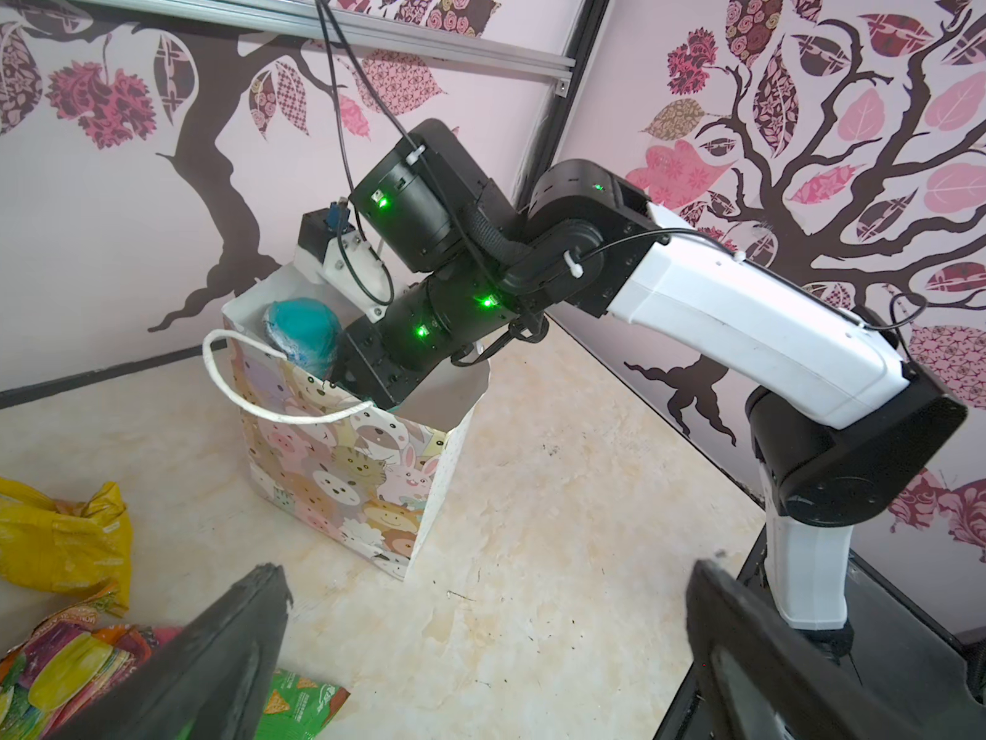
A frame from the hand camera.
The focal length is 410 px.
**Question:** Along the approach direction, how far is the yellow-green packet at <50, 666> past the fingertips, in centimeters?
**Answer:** 11.6cm.

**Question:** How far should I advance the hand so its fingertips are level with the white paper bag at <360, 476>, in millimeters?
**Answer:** 222mm.

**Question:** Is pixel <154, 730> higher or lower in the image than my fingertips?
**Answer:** Lower.

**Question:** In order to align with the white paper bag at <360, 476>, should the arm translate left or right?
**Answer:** Left.

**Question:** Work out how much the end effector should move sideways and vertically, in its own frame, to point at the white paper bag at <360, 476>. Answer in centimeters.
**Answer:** Left 10.4cm and down 17.0cm.

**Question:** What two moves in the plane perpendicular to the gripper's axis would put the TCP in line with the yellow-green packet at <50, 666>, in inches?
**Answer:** Left 12.3in and down 9.5in.

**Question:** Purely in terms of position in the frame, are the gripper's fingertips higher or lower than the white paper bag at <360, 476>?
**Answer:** Lower.

